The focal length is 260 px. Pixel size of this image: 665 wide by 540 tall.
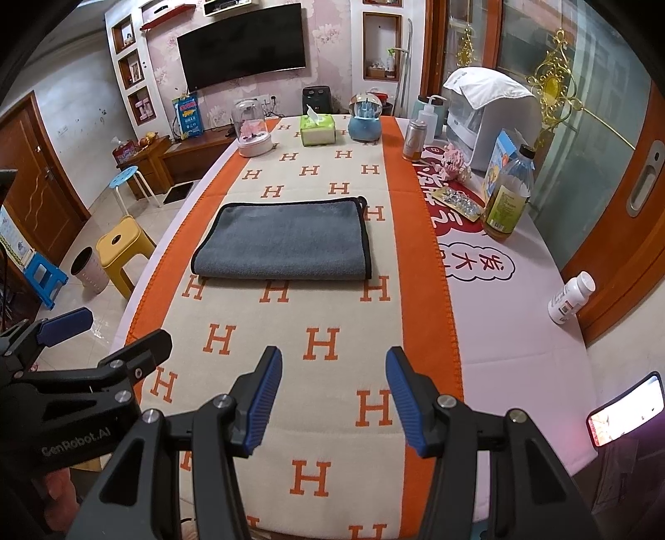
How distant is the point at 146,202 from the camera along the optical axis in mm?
1934

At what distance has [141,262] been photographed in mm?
1456

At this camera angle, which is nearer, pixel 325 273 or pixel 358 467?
pixel 358 467

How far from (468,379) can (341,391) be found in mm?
171

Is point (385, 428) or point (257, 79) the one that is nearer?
point (385, 428)

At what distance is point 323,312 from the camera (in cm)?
35.8

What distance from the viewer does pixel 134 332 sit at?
0.340m

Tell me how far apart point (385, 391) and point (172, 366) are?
306 mm

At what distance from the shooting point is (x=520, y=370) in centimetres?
28.7

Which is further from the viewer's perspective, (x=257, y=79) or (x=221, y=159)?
(x=257, y=79)

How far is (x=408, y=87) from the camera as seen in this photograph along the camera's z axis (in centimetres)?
147.8

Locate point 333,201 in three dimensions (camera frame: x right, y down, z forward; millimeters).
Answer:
(0, -163, 477)

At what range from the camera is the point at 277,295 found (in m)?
0.377

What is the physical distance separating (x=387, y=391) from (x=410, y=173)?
50.7cm

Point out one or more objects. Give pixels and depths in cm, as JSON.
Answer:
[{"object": "towel", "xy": [283, 241], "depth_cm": 42.5}]

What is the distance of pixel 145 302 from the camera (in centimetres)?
37.6

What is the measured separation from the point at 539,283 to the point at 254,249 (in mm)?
538

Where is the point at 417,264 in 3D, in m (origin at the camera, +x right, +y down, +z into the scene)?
(0.136, -0.034, 0.403)
